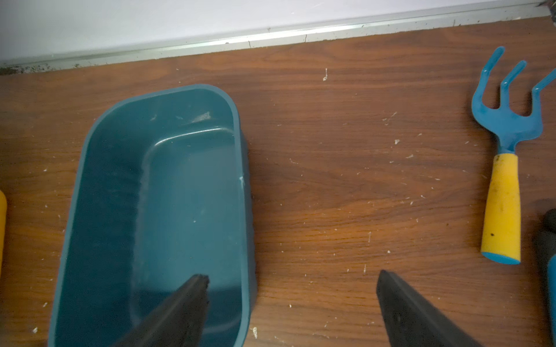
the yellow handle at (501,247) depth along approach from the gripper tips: 70mm.
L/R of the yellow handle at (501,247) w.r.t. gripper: Right.
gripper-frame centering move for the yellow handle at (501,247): Right: 190mm and down: 46mm.
